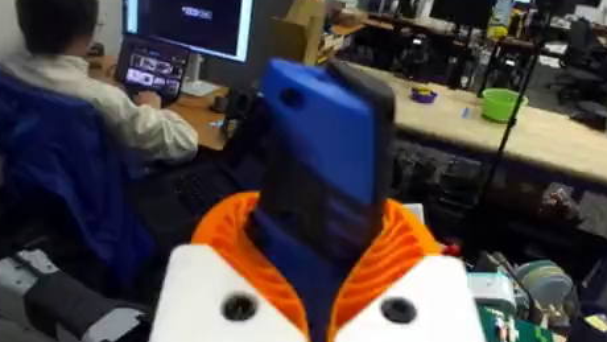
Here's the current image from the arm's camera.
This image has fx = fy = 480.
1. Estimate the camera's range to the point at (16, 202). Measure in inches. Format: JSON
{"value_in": 64.1}
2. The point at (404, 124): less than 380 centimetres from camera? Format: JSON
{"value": true}
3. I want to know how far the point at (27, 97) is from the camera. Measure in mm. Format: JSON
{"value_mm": 1419}
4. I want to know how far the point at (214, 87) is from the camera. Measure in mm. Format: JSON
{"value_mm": 2247}
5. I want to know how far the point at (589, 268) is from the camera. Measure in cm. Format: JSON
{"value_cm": 207.7}
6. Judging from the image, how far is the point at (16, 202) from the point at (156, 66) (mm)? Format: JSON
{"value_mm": 763}
